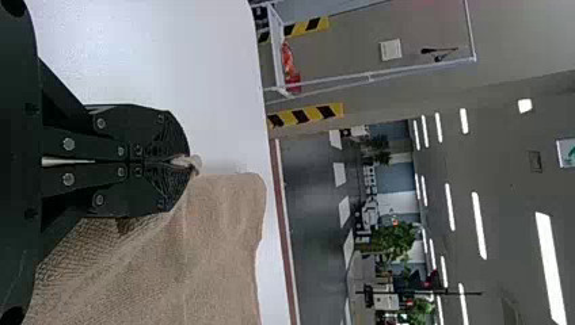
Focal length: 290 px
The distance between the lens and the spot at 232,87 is 44.0 centimeters.
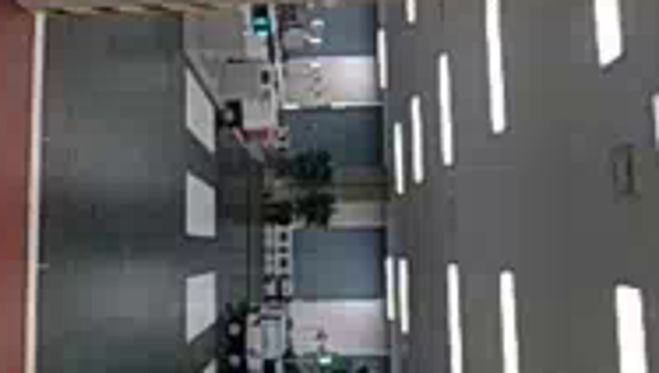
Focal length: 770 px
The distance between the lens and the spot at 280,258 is 1084.1 centimeters.
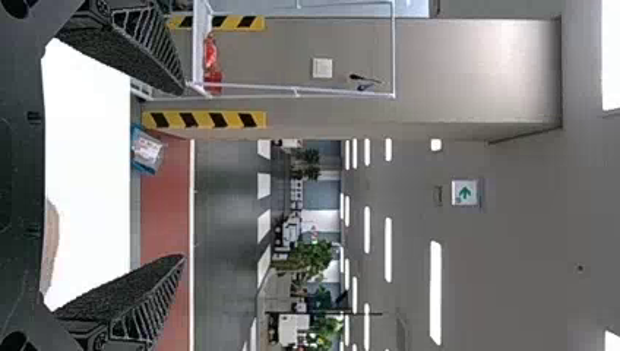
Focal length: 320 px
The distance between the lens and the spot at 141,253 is 206.5 centimeters.
